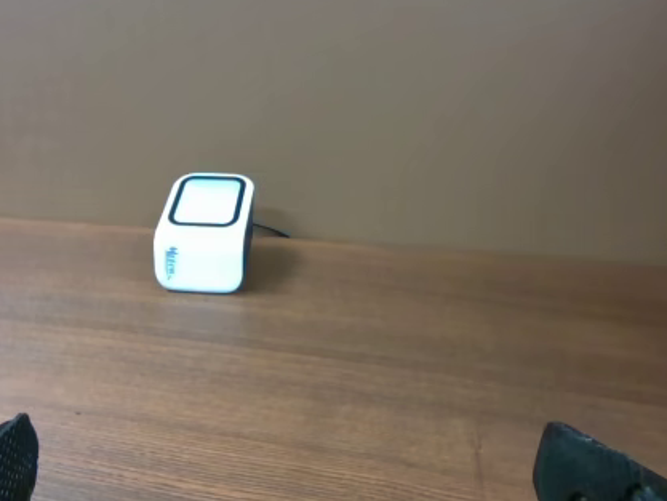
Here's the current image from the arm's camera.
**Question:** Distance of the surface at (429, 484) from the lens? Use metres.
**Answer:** 0.319 metres

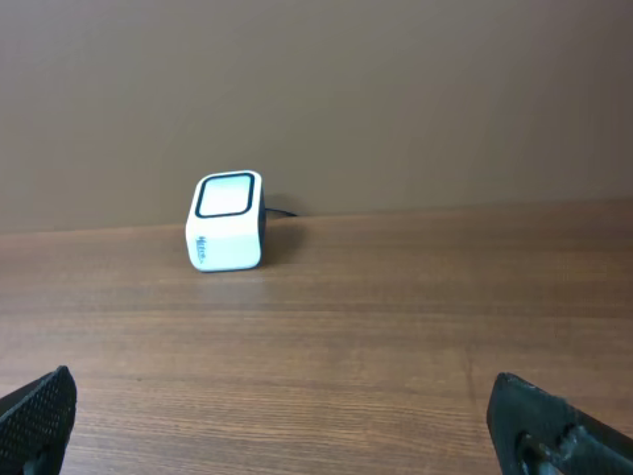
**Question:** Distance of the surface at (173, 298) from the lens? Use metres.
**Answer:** 0.478 metres

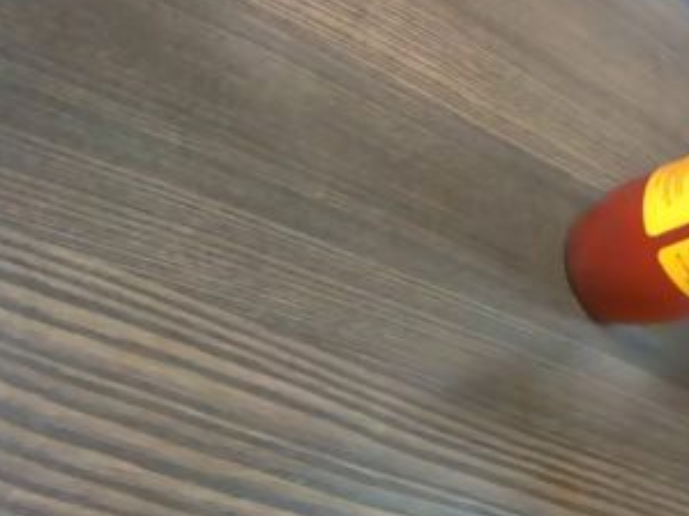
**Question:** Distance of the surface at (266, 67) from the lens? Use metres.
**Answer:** 0.285 metres

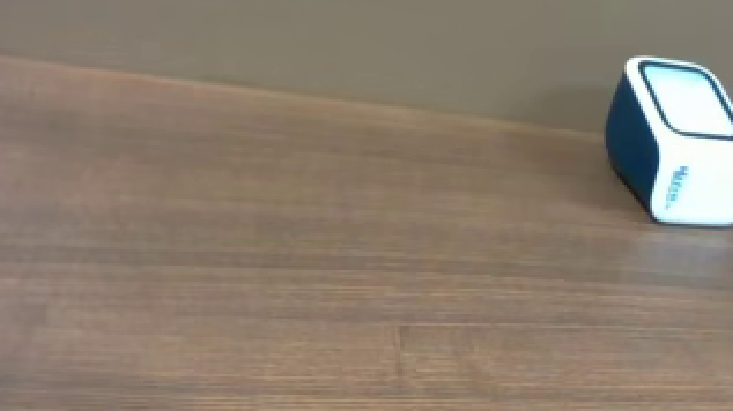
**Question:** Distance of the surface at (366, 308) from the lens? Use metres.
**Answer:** 0.403 metres

